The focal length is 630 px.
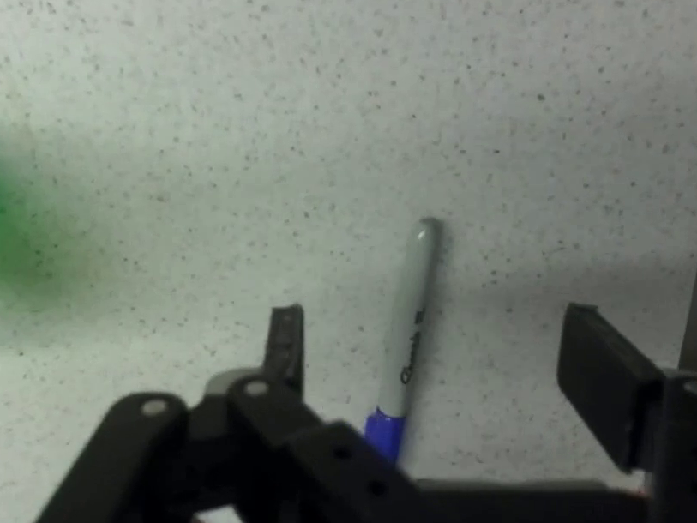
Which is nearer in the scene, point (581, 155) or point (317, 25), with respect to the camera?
point (317, 25)

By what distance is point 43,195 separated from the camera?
0.225 meters

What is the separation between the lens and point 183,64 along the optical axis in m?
0.206

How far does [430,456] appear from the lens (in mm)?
298

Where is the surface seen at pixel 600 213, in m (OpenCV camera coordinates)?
(0.094, -0.018, 0.242)

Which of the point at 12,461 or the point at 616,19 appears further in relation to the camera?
the point at 12,461

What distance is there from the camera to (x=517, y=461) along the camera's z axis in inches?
11.88

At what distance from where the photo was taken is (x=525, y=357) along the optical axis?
273mm

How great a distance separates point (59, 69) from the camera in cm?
20.4

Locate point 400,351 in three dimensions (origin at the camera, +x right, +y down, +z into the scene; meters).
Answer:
(0.022, 0.037, 0.264)

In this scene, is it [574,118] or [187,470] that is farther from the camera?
[574,118]

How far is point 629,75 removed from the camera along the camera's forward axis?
0.218 m

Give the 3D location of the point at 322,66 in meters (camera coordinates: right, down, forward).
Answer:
(-0.009, -0.065, 0.210)

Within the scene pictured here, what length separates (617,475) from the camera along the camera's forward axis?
30.9 cm

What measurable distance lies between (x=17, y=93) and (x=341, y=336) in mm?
151

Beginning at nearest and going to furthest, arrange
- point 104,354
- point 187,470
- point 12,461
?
1. point 187,470
2. point 104,354
3. point 12,461

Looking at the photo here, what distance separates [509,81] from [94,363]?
0.198m

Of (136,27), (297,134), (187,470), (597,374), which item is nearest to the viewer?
(187,470)

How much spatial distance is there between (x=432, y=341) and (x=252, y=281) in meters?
0.080

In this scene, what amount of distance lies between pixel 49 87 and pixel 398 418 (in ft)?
0.626

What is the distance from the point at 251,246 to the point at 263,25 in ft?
0.265

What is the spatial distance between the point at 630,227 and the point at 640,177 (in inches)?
0.79

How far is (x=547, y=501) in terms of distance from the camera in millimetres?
96
